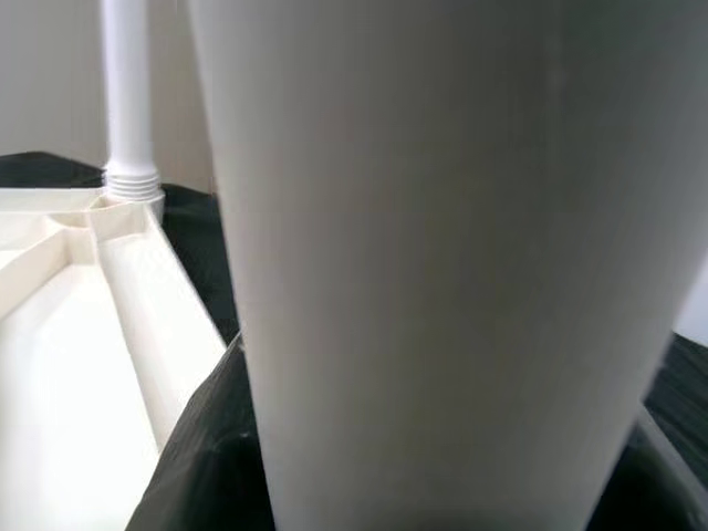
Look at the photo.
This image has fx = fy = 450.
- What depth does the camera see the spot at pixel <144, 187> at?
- about 387 mm
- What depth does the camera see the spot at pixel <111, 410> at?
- about 230 mm
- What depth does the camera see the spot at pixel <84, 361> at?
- about 260 mm
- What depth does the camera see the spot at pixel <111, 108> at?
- about 360 mm
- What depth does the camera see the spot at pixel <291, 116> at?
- about 47 mm
